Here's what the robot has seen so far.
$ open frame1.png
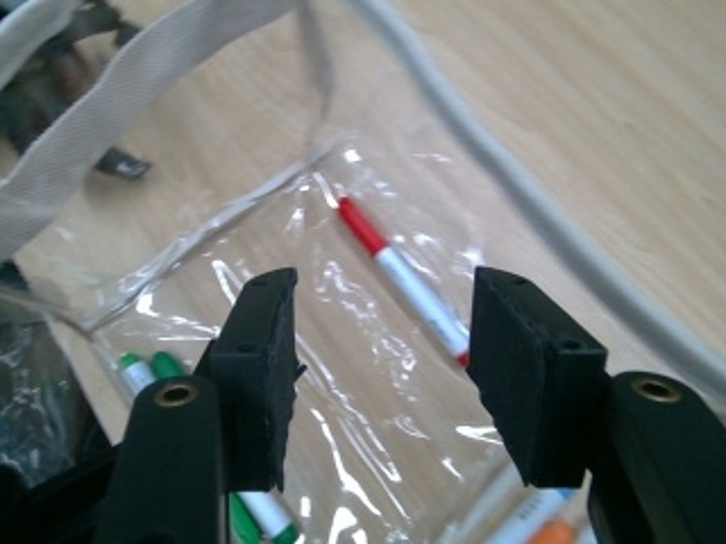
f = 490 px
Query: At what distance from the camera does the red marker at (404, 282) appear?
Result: 31.3 cm
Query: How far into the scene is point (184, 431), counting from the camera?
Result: 6.0 cm
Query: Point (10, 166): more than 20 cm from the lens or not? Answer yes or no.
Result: yes
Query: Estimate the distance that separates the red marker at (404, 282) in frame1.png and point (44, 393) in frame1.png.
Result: 24.6 cm
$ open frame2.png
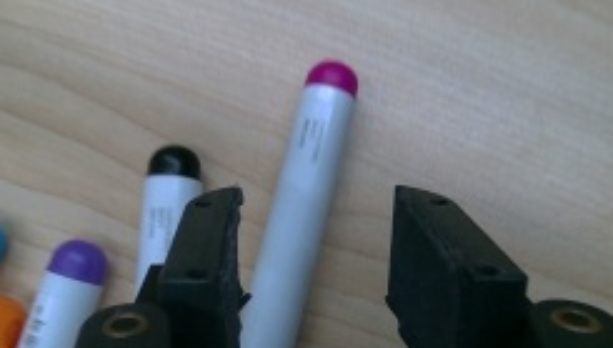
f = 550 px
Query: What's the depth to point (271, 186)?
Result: 15.1 cm
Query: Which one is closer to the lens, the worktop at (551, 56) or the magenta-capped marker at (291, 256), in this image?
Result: the magenta-capped marker
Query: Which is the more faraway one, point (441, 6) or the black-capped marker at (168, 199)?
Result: point (441, 6)
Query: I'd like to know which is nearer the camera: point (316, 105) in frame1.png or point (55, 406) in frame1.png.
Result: point (55, 406) in frame1.png
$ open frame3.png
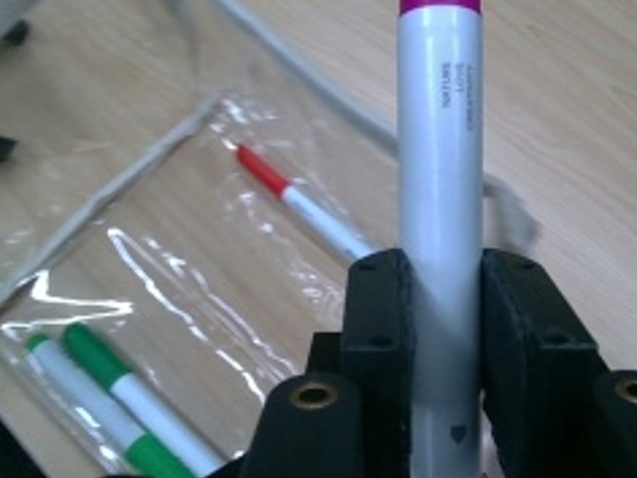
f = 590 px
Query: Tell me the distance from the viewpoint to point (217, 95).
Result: 41.1 cm
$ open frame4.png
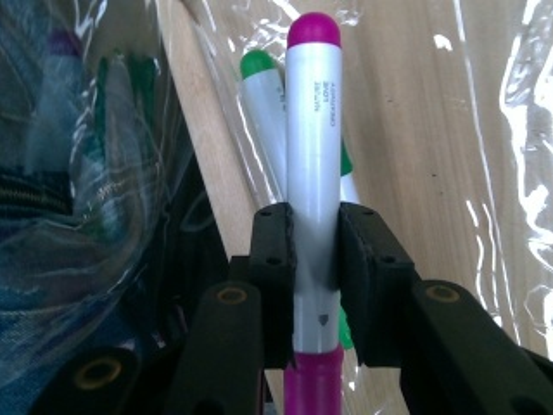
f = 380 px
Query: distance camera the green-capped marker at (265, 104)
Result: 15.1 cm
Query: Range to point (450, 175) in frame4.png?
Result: 15.7 cm
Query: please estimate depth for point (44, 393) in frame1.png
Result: 31.3 cm
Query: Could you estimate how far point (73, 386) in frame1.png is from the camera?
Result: 30.7 cm
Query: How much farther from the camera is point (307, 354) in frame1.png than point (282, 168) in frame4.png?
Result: 15.2 cm
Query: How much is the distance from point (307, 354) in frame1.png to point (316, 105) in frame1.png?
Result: 18.9 cm
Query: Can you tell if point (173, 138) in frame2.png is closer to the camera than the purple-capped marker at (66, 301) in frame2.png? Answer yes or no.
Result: no
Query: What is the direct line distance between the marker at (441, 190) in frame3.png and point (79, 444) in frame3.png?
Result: 29.3 cm
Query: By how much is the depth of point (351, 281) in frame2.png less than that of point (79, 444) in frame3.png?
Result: 18.3 cm
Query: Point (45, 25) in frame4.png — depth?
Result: 20.3 cm
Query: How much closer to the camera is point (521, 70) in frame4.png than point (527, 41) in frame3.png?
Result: 26.2 cm
